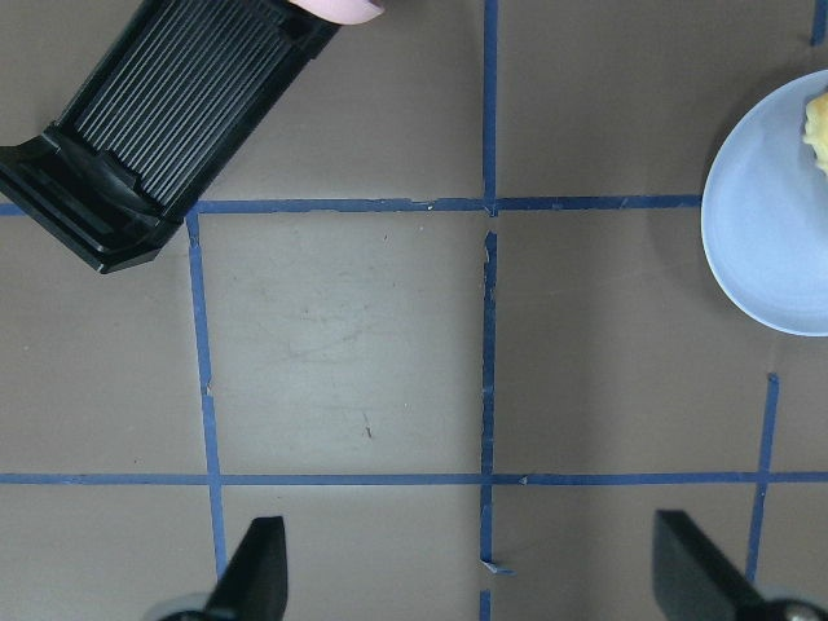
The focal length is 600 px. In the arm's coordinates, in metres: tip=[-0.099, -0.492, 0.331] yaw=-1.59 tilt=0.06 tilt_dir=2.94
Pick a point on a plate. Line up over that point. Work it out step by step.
Plate: at (766, 190)
Spot straight below the gripper: (439, 311)
Offset right in the picture ~ 0.257 m
Offset up in the picture ~ 0.093 m
Picture right, in the arm's axes = (cos(yaw), sin(yaw)) = (cos(-1.59), sin(-1.59)) = (-0.019, -1.000)
Picture up, in the arm's axes = (-sin(yaw), cos(yaw)) = (1.000, -0.019)
Move = offset right * picture right + offset up * picture up = 0.257 * (-0.019, -1.000) + 0.093 * (1.000, -0.019) = (0.088, -0.259) m
Goal = tip + move = (-0.099, -0.492) + (0.088, -0.259) = (-0.011, -0.751) m
Length of the move = sqrt(0.088**2 + (-0.259)**2) = 0.274 m
Lined up to begin with (within 0.02 m)? 0.274 >= 0.02, so no
